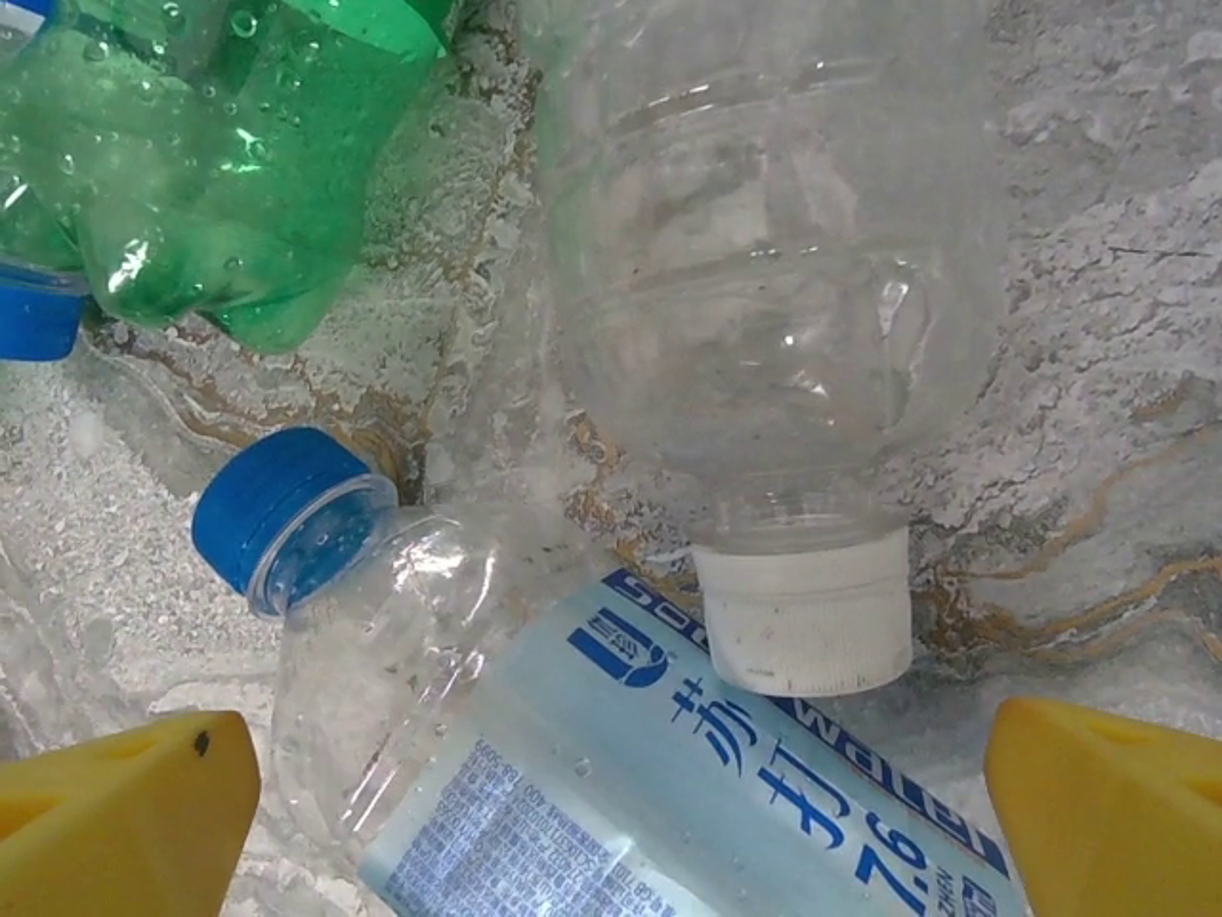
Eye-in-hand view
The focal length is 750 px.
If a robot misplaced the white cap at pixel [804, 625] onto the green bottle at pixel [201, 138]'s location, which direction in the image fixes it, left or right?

right

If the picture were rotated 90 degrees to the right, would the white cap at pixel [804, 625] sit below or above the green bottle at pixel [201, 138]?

below

